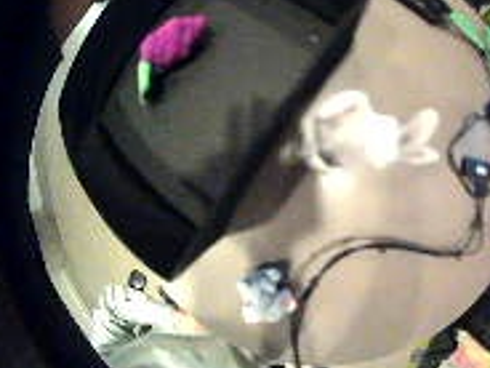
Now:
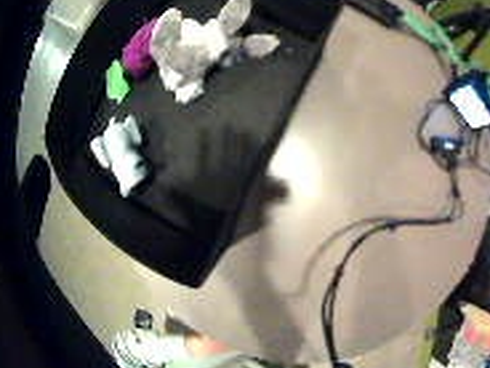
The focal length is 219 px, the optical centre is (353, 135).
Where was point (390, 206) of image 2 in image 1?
[402, 226]
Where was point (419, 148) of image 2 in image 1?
[447, 167]
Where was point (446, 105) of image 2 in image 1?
[486, 122]
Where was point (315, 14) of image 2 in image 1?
[347, 1]
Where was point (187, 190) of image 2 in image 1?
[189, 172]
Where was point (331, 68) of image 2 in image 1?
[360, 62]
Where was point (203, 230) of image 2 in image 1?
[198, 214]
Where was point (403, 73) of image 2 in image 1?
[444, 78]
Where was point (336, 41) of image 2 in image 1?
[370, 33]
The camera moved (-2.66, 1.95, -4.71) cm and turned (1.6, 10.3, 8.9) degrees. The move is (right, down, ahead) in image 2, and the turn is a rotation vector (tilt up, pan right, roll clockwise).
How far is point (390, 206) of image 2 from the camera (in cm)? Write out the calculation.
In image 1: (402, 226)
Lens distortion: too large to triangulate
Depth ≈ 40.3 cm
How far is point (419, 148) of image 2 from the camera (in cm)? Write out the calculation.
In image 1: (447, 167)
Lens distortion: too large to triangulate
Depth ≈ 46.5 cm
